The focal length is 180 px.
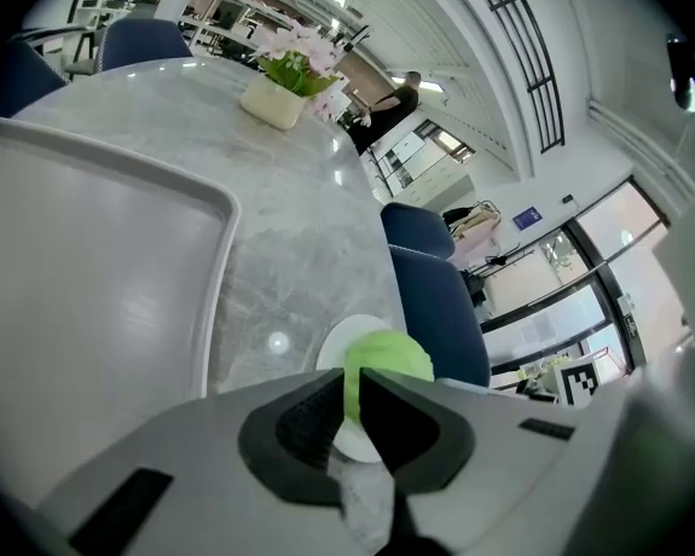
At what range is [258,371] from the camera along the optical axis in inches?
4.73

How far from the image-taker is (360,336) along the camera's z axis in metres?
0.20

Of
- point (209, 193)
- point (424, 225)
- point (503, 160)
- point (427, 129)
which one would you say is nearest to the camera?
point (209, 193)

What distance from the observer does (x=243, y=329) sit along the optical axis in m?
0.13

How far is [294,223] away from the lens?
0.719 feet

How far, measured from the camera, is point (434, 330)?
30.9 cm

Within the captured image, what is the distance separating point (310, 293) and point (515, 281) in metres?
3.39

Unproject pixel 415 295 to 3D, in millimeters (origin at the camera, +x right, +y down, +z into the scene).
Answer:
(135, 35, 351)

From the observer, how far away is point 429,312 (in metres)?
0.33

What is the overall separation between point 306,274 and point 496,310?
10.795ft

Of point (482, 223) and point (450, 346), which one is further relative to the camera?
point (482, 223)

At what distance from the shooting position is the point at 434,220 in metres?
0.68

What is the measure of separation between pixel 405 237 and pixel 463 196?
362.0 centimetres

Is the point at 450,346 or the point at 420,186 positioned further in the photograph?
the point at 420,186

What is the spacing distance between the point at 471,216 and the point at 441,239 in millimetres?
2693

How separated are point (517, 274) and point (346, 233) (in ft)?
10.89

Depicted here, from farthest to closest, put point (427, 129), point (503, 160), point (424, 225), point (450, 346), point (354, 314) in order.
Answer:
1. point (427, 129)
2. point (503, 160)
3. point (424, 225)
4. point (450, 346)
5. point (354, 314)

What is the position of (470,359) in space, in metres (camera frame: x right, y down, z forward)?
(0.213, 0.141, 0.263)

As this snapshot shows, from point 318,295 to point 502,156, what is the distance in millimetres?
4719

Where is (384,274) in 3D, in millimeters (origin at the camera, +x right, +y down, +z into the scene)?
(65, -5, 314)

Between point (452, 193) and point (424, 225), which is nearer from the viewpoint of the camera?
point (424, 225)

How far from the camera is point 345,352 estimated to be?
180 millimetres

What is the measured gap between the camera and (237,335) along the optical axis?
12.2cm
